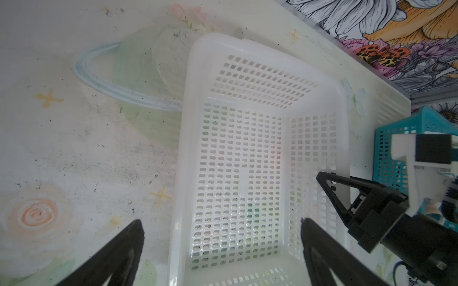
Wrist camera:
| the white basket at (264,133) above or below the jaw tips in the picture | above |
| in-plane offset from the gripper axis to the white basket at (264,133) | 88 mm to the right, then 52 mm down |
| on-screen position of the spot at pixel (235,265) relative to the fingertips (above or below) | below |
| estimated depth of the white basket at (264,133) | 328 mm |
